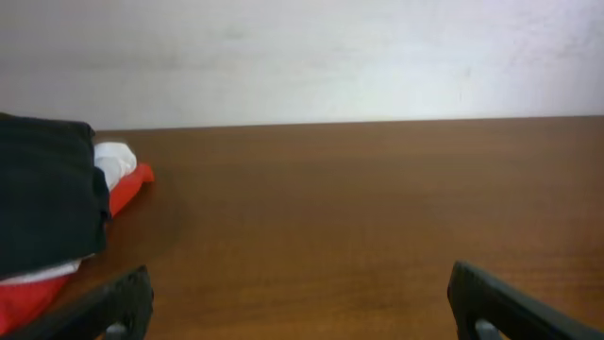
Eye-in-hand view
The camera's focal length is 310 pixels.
**How far from the camera would you say point column 56, row 230 is, in millimetres? Format: JSON**
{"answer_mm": 245}

**Distance of point column 432, row 49 relative to point column 314, row 306, in millimetres? Format: JSON**
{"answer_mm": 519}

**Please give distance of point column 56, row 230 from point column 468, row 171. (in millimetres) Format: JSON**
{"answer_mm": 513}

**Taking depth into account, what's the distance between point column 437, row 37 and point column 574, row 257, in millimetres? Format: JSON**
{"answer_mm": 419}

